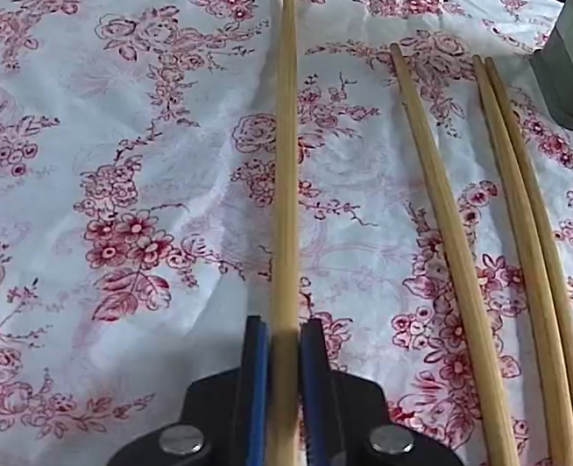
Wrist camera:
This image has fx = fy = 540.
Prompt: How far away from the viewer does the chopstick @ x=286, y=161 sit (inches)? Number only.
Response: 6.6

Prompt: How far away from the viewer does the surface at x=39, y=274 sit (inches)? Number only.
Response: 5.2

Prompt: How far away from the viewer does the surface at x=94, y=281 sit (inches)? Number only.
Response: 5.3

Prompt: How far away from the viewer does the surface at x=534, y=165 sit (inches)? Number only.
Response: 7.6

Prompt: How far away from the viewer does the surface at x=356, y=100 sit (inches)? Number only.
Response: 7.8

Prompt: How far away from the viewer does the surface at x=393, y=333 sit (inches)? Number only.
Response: 5.6

